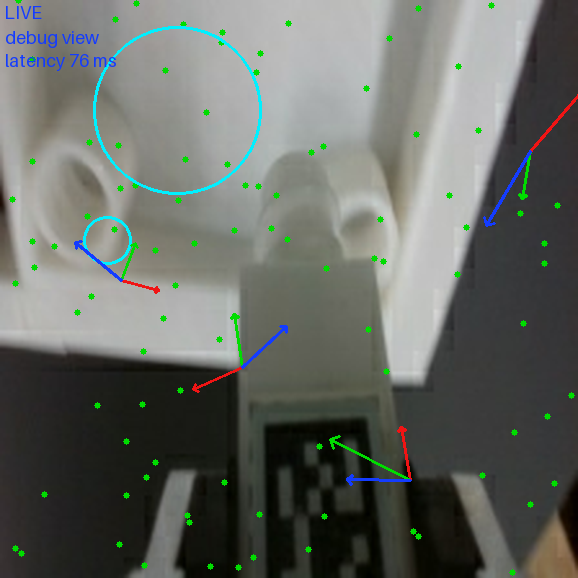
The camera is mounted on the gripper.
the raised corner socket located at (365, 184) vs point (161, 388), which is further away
Point (161, 388)

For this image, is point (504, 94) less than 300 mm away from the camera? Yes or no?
Yes

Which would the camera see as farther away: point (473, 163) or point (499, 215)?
Point (499, 215)

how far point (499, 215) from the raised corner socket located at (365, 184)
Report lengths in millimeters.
86 mm

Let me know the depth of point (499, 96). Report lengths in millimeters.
155 mm

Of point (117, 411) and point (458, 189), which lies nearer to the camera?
Point (458, 189)

